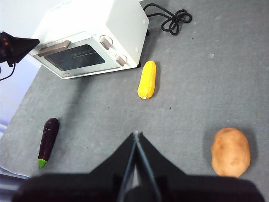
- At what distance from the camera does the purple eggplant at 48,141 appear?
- 63.0 cm
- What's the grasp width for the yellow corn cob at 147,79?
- 4.5 cm
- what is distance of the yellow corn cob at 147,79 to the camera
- 53.2 cm
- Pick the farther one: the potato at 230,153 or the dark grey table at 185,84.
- The dark grey table
